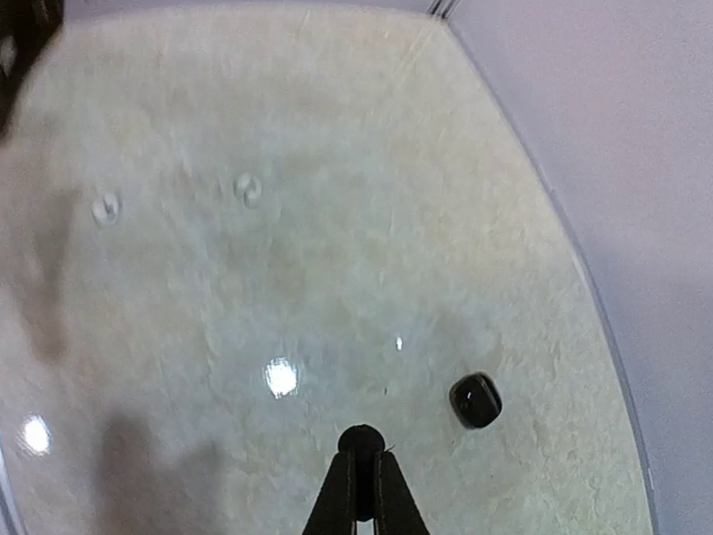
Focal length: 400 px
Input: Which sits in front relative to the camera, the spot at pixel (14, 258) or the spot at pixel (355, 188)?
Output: the spot at pixel (14, 258)
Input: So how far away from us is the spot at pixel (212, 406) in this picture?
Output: approximately 29.6 centimetres
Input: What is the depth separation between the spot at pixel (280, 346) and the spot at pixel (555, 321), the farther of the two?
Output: approximately 12.0 centimetres
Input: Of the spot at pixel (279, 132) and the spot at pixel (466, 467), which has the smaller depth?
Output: the spot at pixel (466, 467)
